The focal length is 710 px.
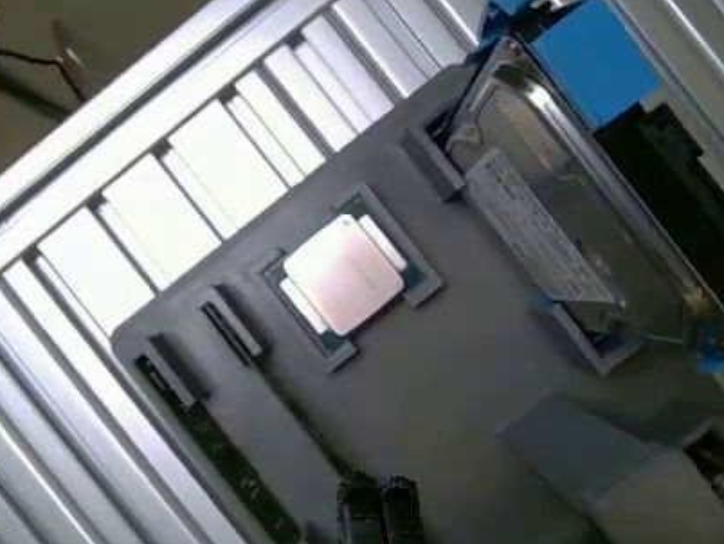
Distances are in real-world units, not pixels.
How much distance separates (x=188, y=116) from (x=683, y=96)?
22.7cm

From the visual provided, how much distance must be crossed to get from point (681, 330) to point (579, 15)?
8.6cm

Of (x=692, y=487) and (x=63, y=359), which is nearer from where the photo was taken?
(x=692, y=487)

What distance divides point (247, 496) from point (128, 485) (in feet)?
0.23

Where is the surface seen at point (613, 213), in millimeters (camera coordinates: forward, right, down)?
(180, 62, -14)

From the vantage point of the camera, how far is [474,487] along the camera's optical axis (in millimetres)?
315

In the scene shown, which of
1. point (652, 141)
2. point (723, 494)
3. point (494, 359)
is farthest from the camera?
point (494, 359)

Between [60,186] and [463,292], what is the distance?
0.19 m

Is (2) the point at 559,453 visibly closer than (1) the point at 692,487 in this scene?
No

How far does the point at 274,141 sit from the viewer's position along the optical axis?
0.33 meters

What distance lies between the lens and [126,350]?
1.041 ft

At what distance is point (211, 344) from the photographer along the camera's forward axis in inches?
12.46

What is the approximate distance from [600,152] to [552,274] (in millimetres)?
101

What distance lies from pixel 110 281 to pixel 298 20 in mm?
149

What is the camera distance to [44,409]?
0.32 metres

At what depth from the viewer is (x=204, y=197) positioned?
0.33m

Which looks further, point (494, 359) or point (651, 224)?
point (494, 359)

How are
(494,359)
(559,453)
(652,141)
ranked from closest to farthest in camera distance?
1. (652,141)
2. (559,453)
3. (494,359)

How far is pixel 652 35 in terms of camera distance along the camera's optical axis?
1.097 feet

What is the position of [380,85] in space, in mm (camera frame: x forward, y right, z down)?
(331, 8, -85)

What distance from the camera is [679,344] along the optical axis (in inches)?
7.88

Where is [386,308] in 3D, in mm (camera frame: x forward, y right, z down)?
(315, 10, 17)

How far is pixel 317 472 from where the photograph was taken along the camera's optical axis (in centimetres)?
31.4
